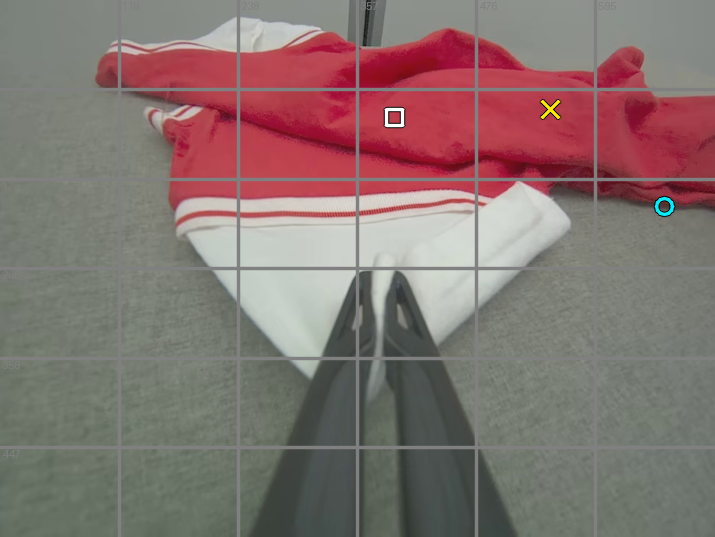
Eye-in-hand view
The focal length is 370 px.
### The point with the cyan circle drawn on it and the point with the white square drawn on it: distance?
The distance separating the point with the cyan circle drawn on it and the point with the white square drawn on it is roughly 172 mm.

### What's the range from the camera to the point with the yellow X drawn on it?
The point with the yellow X drawn on it lies at roughly 187 mm from the camera.

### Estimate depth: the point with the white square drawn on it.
In camera coordinates, the point with the white square drawn on it has a depth of 195 mm.

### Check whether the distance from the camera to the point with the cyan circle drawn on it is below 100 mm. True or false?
False.

